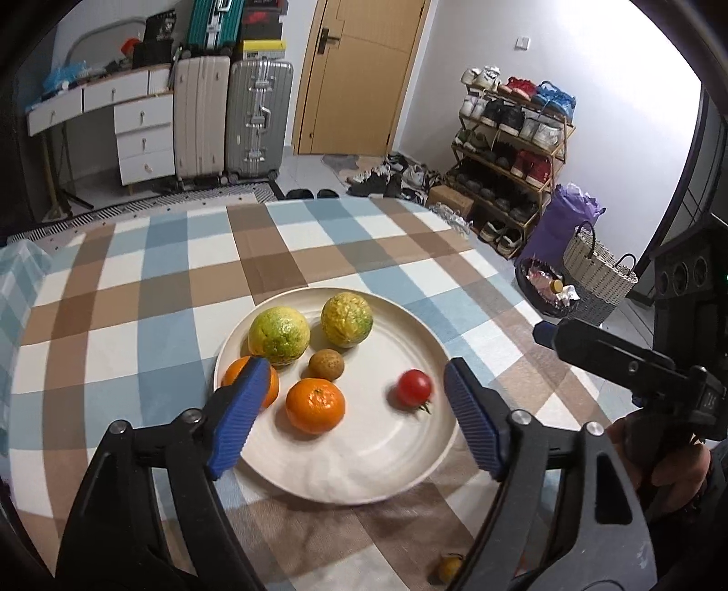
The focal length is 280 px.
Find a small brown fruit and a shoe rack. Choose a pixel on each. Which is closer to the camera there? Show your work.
Small brown fruit: pixel (326, 364), depth ≈ 24.8 cm
Shoe rack: pixel (510, 150), depth ≈ 157.8 cm
Depths: 24.8 < 157.8
Closer: small brown fruit
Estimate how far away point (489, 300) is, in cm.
42.8
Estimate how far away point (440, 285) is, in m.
0.430
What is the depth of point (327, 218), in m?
0.509
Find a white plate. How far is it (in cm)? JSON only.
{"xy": [364, 459], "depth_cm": 21.2}
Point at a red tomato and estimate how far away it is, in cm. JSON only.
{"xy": [413, 388], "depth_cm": 24.8}
